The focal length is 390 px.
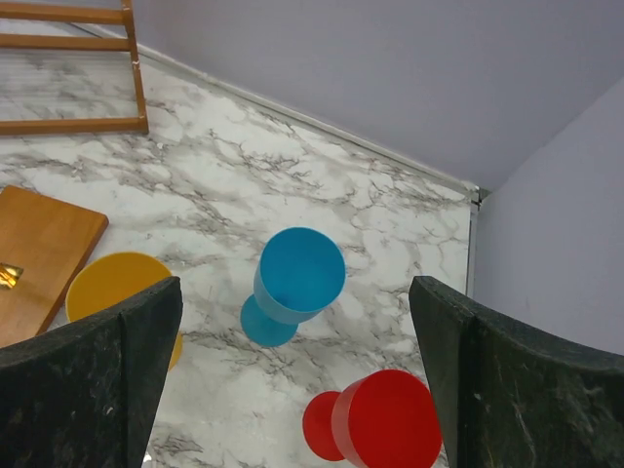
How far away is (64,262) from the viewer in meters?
0.435

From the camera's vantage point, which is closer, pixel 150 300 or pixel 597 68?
pixel 150 300

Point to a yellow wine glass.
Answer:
[117, 283]

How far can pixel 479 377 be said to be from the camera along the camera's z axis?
9.1 cm

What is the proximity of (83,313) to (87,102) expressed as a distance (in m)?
0.403

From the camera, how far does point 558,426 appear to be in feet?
0.210

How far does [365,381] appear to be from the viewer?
0.316 metres

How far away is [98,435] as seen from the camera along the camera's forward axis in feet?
0.292

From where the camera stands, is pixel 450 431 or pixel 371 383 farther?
pixel 371 383

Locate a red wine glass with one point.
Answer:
(385,424)

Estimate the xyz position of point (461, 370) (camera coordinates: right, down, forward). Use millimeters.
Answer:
(39, 36, 101)

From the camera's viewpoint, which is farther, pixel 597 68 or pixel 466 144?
pixel 466 144

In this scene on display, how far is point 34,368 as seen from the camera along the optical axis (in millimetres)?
69

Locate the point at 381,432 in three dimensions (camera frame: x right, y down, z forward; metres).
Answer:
(0.054, 0.157, 0.305)

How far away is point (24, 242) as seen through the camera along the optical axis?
0.434 m

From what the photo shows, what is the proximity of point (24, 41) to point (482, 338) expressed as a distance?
73.3 cm

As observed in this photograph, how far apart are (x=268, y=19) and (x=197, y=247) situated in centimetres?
35.0

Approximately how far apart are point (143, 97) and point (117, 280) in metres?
0.332

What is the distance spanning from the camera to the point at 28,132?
1.657 ft
